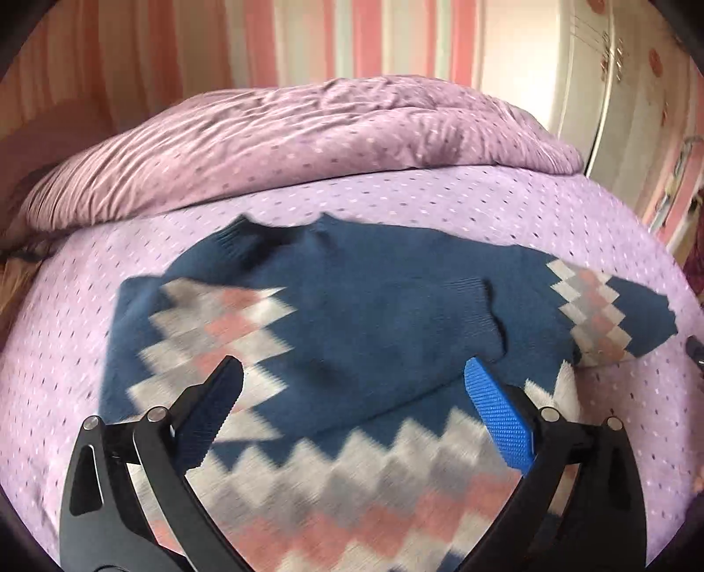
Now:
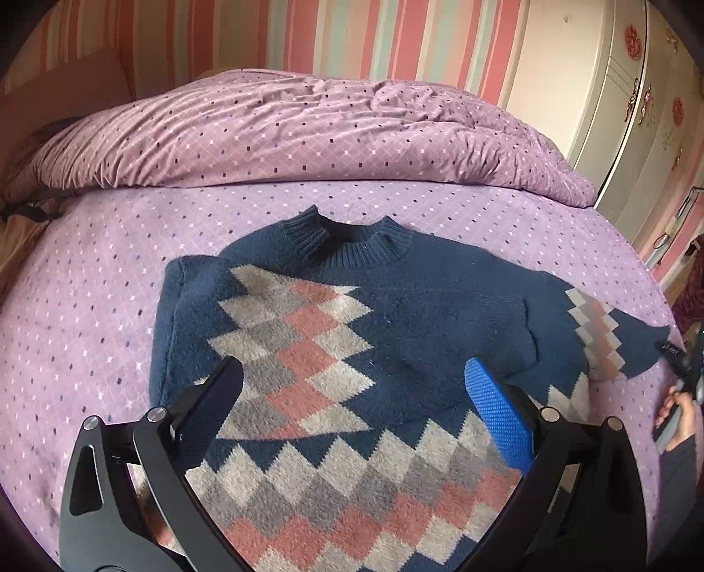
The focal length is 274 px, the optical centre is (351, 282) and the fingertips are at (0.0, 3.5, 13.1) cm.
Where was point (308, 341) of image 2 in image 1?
[225, 347]
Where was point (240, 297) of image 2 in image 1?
[167, 311]
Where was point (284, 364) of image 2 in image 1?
[201, 370]
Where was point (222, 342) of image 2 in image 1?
[150, 353]
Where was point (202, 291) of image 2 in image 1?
[138, 308]
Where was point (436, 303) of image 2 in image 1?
[370, 296]
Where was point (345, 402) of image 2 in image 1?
[255, 407]
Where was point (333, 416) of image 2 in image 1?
[241, 421]
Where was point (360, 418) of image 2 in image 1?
[270, 423]
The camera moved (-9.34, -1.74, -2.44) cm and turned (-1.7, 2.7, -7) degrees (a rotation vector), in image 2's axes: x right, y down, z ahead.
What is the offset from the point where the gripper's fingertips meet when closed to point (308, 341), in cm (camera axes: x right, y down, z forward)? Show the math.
Match in image 1: (225, 347)
Lens distortion: too large to triangulate
Estimated depth: about 25.0 cm
Right of the camera: about -4.1 cm
Down from the camera: about 5.5 cm
From the fingertips = (right, down, depth) - fingertips = (-4.1, 5.5, 25.0) - (0.0, 3.5, 13.1) = (-4.1, 2.0, 11.9) cm
Between the fingers? no
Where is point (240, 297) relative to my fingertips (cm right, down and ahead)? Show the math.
Match in image 1: (167, 311)
Lens distortion: too large to triangulate
Estimated depth: about 25.9 cm
Right of the camera: about -11.2 cm
Down from the camera: about 1.5 cm
From the fingertips = (right, down, depth) - fingertips = (-11.2, 1.5, 25.9) - (0.0, 3.5, 13.1) = (-11.2, -2.0, 12.8) cm
Between the fingers? no
